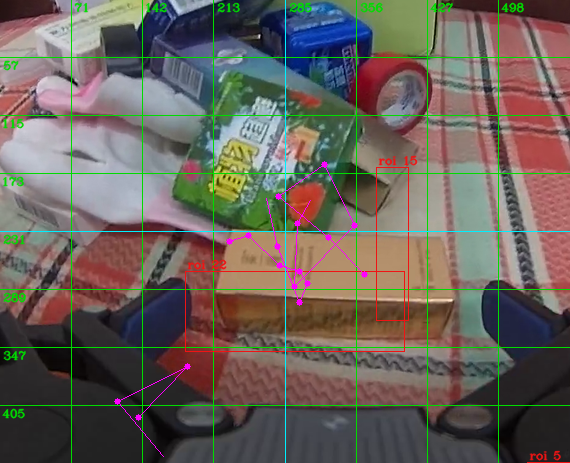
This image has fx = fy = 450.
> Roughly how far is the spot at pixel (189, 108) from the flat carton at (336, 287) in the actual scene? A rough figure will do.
~5 in.
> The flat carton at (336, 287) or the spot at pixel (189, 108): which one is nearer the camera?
The flat carton at (336, 287).
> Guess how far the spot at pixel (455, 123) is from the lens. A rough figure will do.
~10 in.
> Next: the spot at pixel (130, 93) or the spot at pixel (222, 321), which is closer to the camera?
The spot at pixel (222, 321).
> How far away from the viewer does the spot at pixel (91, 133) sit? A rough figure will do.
~8 in.
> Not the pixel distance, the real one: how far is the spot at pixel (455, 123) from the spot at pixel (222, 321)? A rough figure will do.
~7 in.
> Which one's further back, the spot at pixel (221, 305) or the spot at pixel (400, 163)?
The spot at pixel (400, 163).
